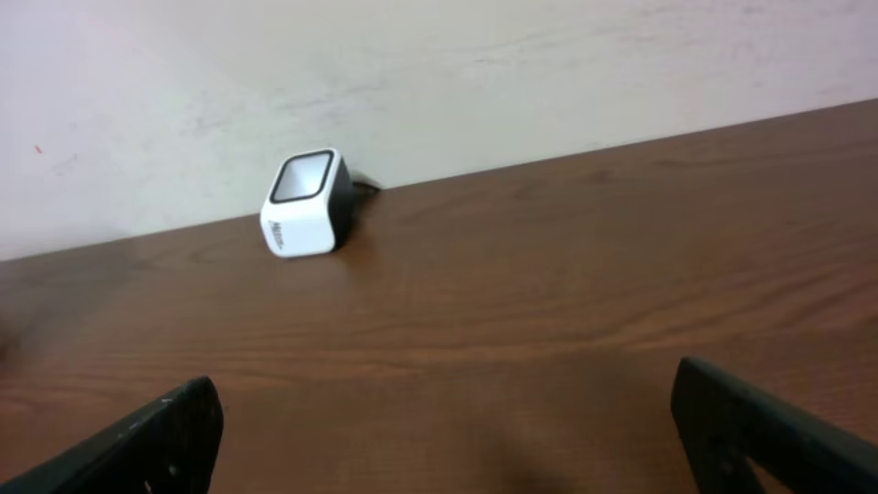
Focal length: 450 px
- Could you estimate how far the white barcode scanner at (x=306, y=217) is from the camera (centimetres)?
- Its depth is about 49.5 centimetres.
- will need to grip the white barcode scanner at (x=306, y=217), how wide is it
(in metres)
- About 0.118 metres across.
